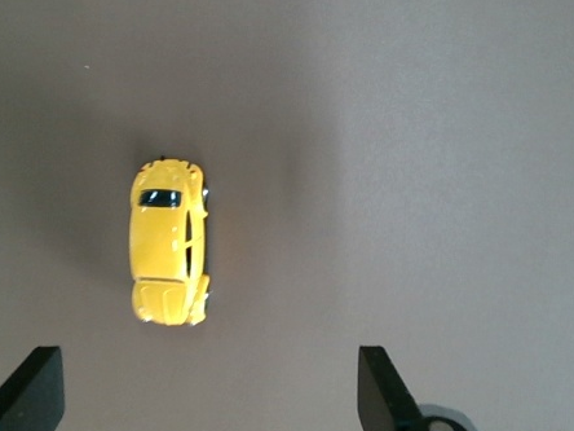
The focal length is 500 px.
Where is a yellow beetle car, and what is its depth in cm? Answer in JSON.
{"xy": [168, 193], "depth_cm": 29.3}
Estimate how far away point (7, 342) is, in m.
0.357
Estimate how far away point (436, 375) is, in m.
0.313
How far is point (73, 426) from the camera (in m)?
0.357
